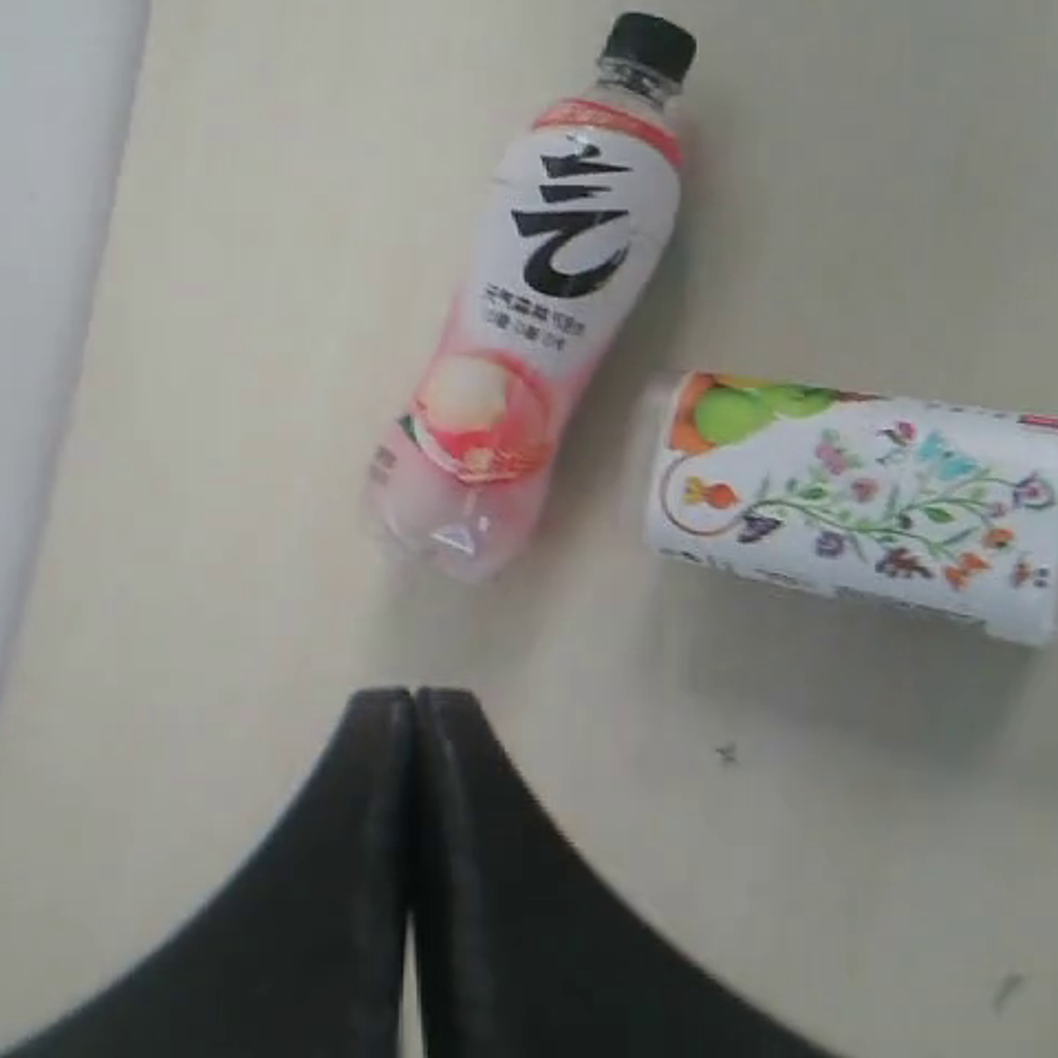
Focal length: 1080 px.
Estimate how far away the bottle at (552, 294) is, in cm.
37.6
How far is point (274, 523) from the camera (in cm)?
50.1
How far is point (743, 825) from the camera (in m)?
0.38
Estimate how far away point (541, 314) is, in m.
0.37
